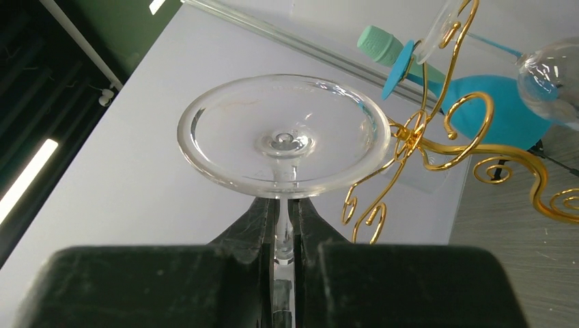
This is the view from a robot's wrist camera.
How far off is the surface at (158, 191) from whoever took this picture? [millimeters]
~716 millimeters
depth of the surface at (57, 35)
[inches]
~60.0 inches
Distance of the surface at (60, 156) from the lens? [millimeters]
~1827 millimeters
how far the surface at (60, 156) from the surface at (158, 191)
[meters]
~1.581 meters
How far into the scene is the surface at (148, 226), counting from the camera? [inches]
~27.4 inches
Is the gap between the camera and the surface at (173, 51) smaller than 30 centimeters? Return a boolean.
False
